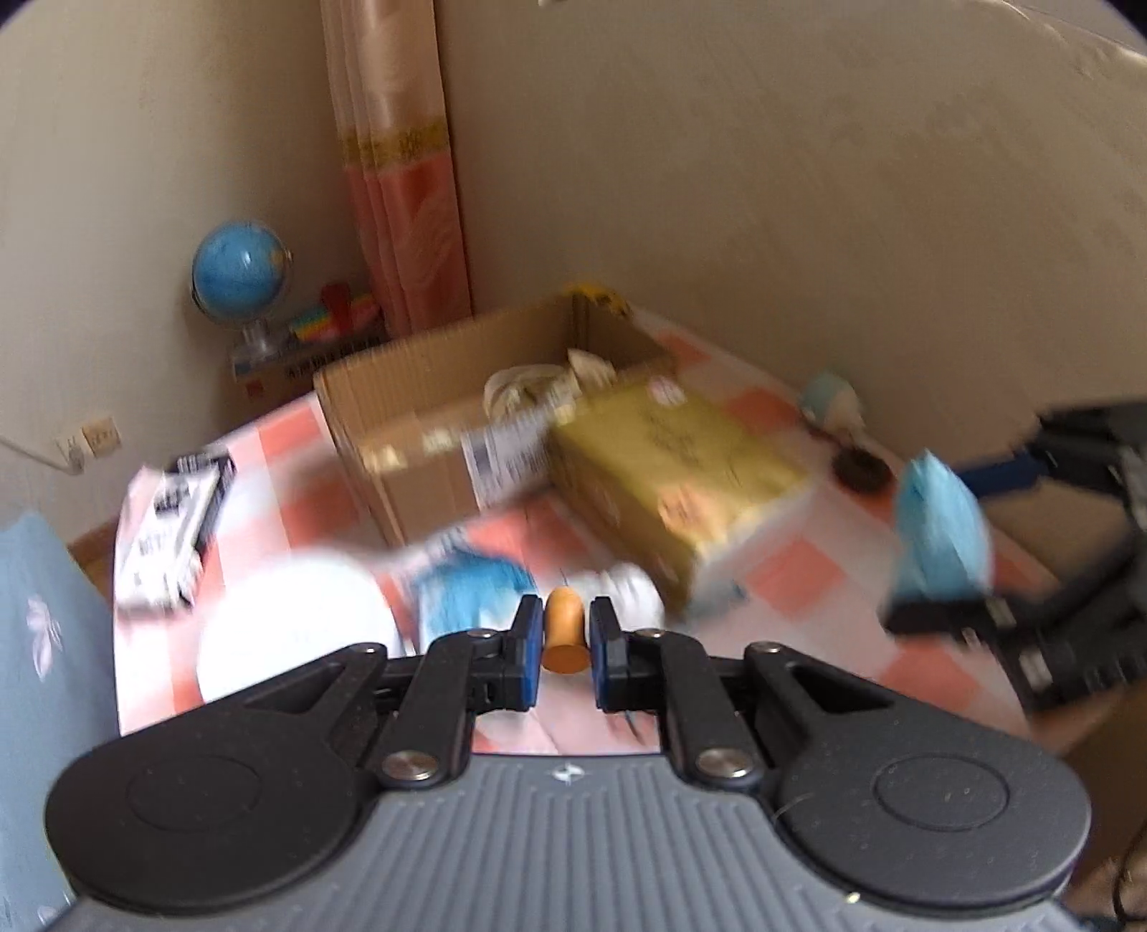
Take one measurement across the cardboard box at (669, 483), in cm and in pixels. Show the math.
Physical size ≈ 10.4 cm
Edges: (608, 544), (734, 420)
Size in pixels = sqrt((734 - 608)^2 + (544 - 420)^2) = 177 px
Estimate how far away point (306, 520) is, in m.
0.350
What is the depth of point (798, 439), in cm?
38.4
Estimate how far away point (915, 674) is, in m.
0.233
